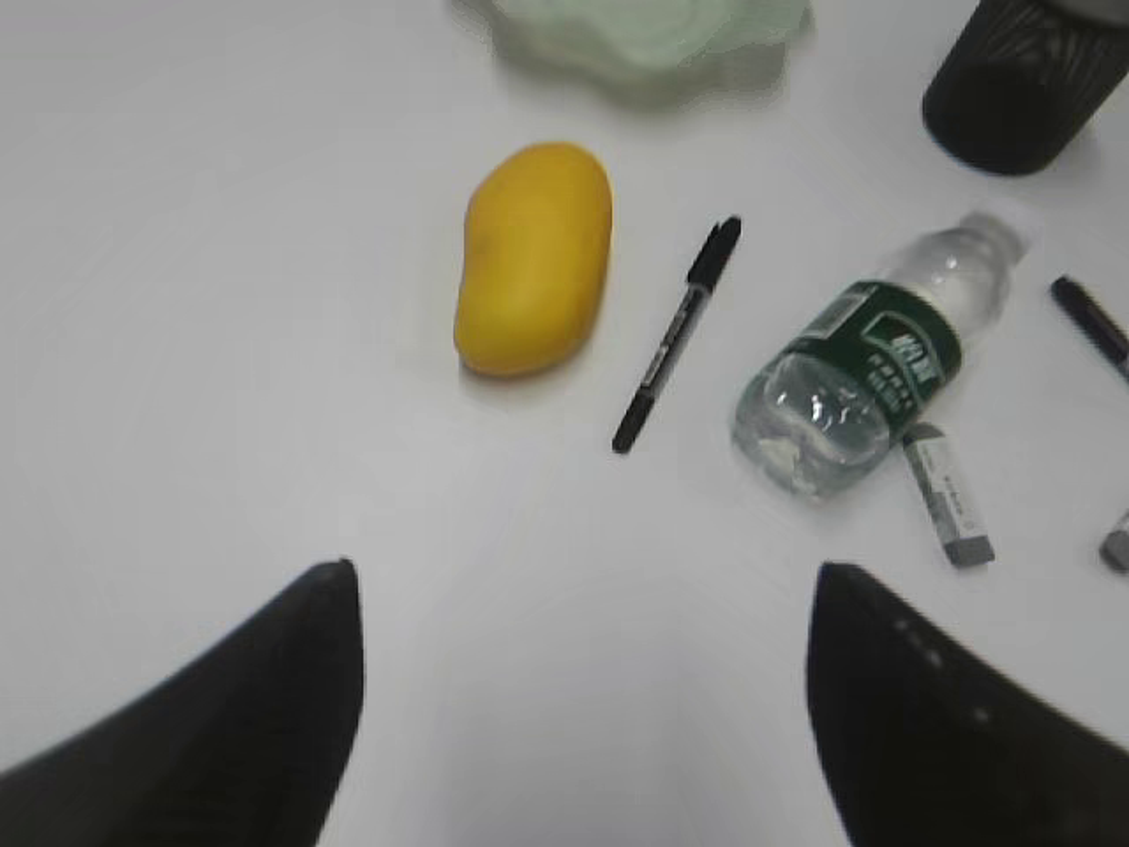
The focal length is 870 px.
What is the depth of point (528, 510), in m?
0.354
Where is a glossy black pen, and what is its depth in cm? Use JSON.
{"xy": [708, 269], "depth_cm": 40.6}
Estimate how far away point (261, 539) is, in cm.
33.8
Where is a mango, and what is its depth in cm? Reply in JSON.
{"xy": [538, 216], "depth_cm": 36.1}
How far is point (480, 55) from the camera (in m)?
0.473
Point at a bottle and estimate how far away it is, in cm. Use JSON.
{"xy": [829, 406], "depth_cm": 33.3}
